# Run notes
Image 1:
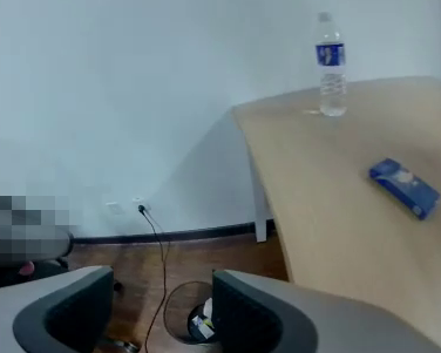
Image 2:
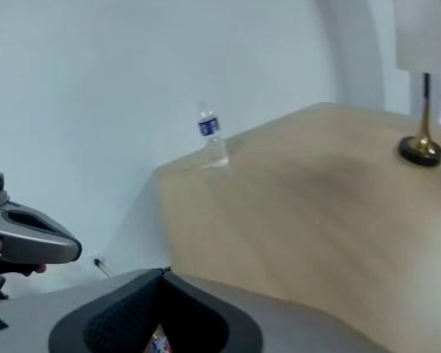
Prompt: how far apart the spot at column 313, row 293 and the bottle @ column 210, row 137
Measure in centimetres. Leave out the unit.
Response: 46.4

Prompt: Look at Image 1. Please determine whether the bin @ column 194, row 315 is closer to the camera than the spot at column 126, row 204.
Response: yes

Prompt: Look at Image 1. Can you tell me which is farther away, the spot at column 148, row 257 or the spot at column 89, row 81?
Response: spot at column 148, row 257

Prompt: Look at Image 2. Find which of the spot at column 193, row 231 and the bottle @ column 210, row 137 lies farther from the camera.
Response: bottle @ column 210, row 137

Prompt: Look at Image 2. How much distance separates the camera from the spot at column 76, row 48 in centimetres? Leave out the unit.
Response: 45.2

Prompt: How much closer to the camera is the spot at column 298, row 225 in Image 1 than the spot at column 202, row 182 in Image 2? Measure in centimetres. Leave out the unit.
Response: 33.0

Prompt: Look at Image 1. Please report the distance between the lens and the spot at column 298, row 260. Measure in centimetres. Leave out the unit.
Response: 17.8

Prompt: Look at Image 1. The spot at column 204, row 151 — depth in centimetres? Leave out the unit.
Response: 71.4

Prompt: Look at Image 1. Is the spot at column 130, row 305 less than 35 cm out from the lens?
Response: no

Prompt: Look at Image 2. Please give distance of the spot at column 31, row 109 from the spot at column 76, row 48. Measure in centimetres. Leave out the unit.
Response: 32.8

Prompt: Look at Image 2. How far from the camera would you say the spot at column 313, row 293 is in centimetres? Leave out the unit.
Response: 20.8

